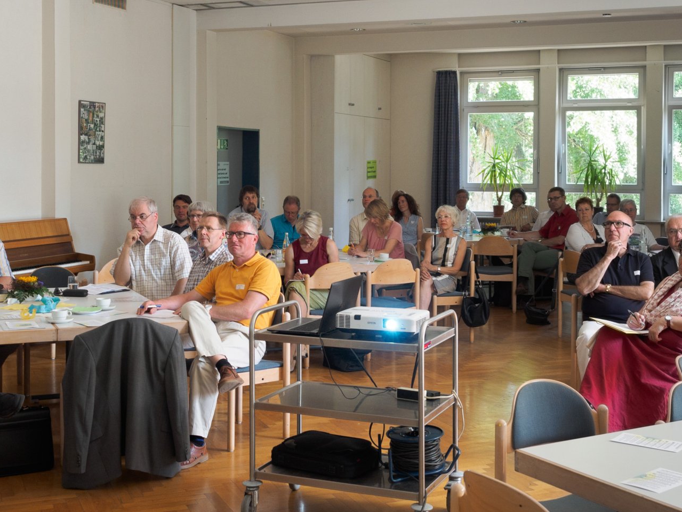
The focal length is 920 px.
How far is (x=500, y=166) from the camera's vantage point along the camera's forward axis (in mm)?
14988

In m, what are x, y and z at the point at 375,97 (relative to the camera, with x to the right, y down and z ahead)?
(0.55, -2.52, 14.88)

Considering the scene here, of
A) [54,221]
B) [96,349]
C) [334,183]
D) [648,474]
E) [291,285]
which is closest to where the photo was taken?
[648,474]

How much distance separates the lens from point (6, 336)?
4477mm

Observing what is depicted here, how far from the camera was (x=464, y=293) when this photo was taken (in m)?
8.65

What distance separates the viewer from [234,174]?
12.5 m

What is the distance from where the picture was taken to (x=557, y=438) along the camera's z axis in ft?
10.9

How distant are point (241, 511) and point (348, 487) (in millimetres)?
519

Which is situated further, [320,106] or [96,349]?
[320,106]

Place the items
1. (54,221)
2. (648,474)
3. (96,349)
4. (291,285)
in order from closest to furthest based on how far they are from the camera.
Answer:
(648,474)
(96,349)
(291,285)
(54,221)

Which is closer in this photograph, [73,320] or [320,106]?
[73,320]

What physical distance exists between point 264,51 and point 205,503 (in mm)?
9151

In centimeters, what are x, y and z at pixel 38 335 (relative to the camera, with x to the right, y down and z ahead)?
(-152, 40, 456)

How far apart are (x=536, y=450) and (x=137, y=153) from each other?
7787 millimetres

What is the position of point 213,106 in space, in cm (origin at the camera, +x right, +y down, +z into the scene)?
(-156, -183, 1129)

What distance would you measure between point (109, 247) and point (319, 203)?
15.1 feet

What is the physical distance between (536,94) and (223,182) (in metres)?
5.54

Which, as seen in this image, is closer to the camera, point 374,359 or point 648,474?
point 648,474

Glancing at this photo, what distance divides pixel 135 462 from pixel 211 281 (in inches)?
52.9

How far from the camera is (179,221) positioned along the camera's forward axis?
932cm

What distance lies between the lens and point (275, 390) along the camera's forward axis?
6.28 metres

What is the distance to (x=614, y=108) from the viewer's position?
14.4 metres

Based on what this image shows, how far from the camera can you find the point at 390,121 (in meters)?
15.4
